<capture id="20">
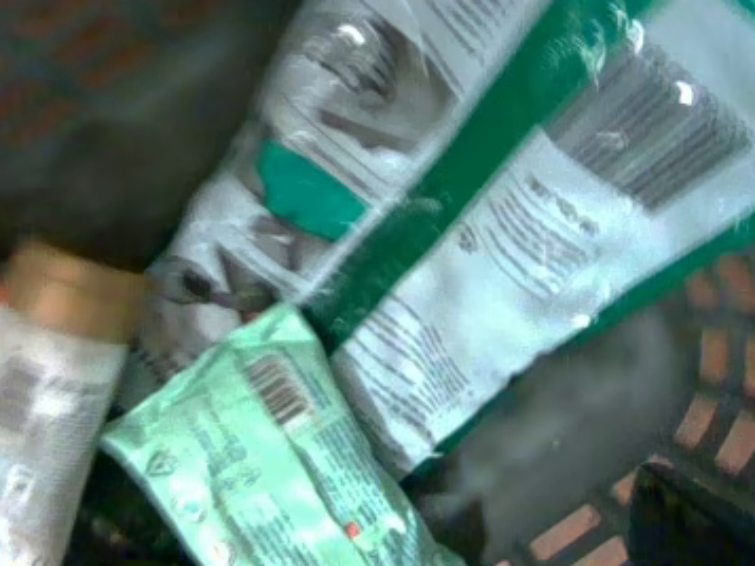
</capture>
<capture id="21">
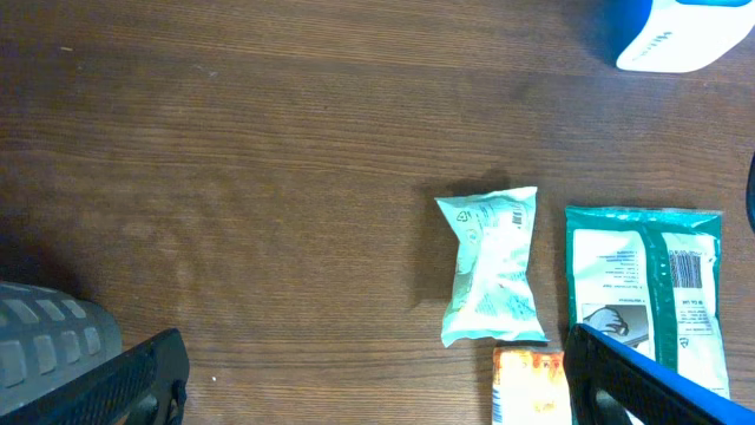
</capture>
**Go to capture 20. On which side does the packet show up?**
Left

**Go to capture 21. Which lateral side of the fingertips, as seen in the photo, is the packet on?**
Right

